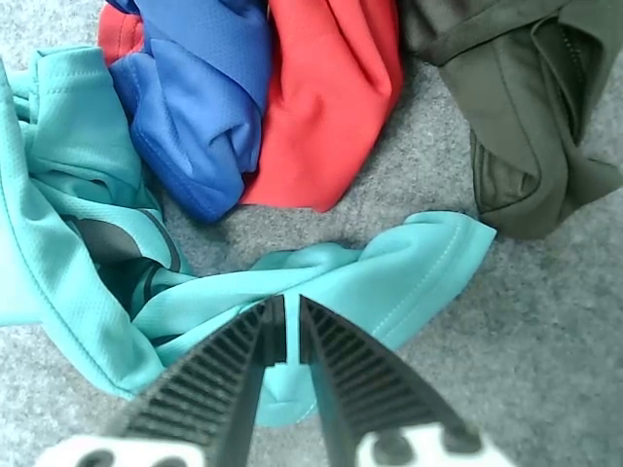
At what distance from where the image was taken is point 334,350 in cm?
10.5

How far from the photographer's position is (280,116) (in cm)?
17.6

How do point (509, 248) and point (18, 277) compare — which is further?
point (509, 248)

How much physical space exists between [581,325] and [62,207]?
22.4 cm

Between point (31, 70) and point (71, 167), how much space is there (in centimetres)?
4.2

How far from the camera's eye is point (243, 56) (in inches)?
6.28

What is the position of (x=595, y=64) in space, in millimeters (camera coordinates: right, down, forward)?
(106, -63, 162)

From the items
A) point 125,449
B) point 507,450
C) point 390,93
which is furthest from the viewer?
point 507,450

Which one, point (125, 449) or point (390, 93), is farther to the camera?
point (390, 93)

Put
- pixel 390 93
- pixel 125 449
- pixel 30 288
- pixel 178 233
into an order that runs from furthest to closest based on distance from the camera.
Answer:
1. pixel 178 233
2. pixel 390 93
3. pixel 30 288
4. pixel 125 449

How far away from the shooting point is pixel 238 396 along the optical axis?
8.9 centimetres

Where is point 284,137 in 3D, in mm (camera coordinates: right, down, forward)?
(-10, -39, 178)

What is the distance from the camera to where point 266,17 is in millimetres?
165

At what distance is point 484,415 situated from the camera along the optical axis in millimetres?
196

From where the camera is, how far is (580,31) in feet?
0.512

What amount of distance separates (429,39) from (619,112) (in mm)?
95

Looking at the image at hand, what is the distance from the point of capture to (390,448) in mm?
73

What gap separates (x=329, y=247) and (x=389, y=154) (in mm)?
58

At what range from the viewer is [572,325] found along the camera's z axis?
196 millimetres

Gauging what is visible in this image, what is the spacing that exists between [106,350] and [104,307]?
0.015 metres

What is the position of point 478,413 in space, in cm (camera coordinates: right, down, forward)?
(7.5, 7.9, 19.6)

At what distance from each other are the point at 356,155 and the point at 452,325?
8.9 centimetres

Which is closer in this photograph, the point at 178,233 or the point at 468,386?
the point at 468,386
